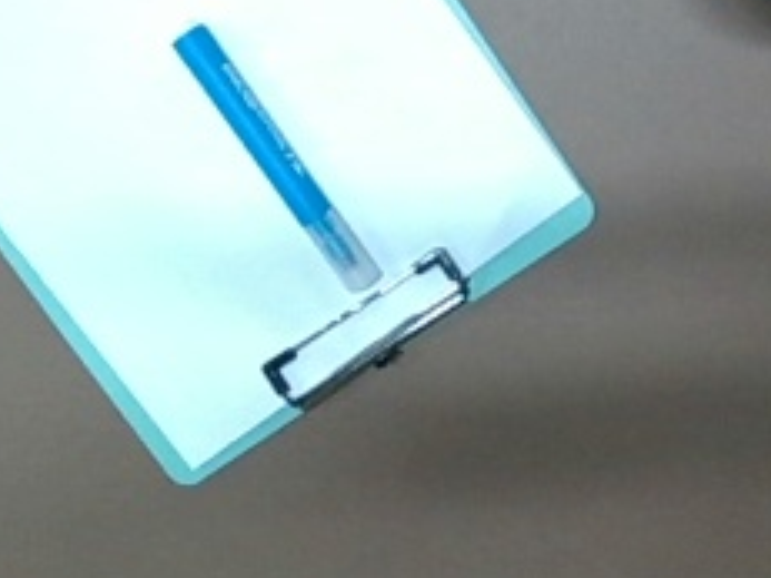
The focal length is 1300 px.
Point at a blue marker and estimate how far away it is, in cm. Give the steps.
Location: (205, 55)
Opposite edges: (187, 34), (369, 286)
Apparent span = sqrt((369 - 187)^2 + (286 - 34)^2) = 311 px
True span ≈ 12.8 cm
Depth = focal length * true span / apparent span = 1300 * 12.8 / 311 = 53.5 cm
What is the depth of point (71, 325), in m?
0.56
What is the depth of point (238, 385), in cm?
56.4
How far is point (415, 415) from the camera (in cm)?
56.8
